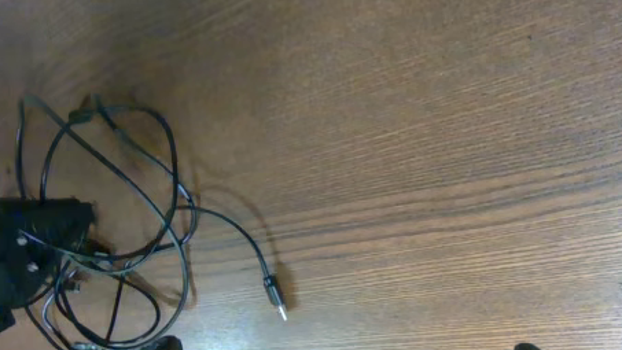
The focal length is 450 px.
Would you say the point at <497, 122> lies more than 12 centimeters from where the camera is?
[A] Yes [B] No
A

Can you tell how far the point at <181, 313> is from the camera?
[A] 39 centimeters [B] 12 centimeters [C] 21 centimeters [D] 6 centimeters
A

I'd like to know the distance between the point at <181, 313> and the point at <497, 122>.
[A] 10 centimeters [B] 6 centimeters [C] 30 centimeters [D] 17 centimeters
C

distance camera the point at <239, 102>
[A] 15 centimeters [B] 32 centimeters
B

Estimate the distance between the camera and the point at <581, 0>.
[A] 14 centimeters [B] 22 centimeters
B

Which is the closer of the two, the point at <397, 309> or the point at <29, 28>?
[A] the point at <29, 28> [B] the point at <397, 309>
B

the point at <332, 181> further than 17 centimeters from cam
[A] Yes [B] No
A

